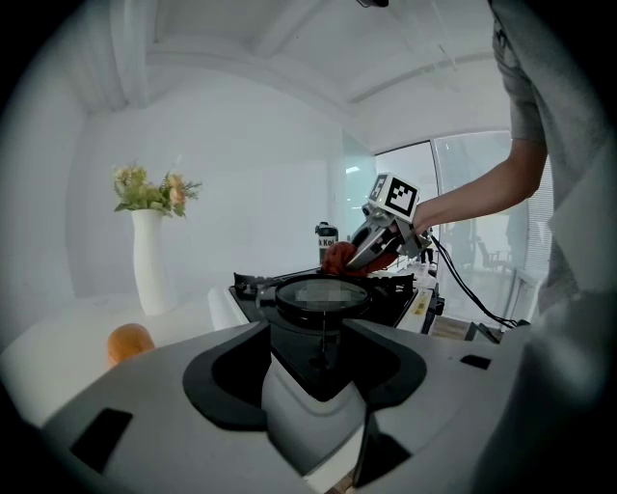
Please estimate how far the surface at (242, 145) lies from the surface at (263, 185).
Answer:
34 centimetres
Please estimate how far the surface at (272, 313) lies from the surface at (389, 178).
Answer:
26 centimetres
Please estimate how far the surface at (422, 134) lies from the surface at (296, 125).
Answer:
164 centimetres
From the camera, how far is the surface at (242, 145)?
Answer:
87 centimetres
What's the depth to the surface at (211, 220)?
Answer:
82 centimetres
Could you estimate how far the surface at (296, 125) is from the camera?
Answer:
110 centimetres
